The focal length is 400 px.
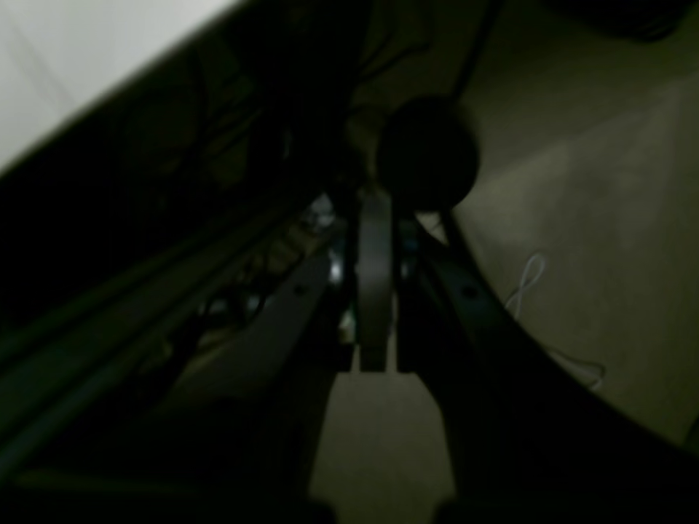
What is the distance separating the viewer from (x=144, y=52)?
0.447ft

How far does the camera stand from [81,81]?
0.464ft

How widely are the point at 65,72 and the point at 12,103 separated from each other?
0.079ft

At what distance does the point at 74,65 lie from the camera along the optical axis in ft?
0.460

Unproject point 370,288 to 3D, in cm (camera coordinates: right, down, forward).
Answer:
(0.5, 0.6, 9.0)

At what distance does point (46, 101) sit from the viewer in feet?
0.475

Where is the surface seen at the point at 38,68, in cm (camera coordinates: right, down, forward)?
(-10.4, -6.5, 14.2)

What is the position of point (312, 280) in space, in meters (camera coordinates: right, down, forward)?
(-0.008, 0.004, 0.086)

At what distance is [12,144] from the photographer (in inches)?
5.97

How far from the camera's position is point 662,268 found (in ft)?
1.710

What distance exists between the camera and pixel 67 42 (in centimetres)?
13.8

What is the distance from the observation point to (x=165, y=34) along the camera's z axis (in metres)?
0.134

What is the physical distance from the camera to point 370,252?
9.1cm
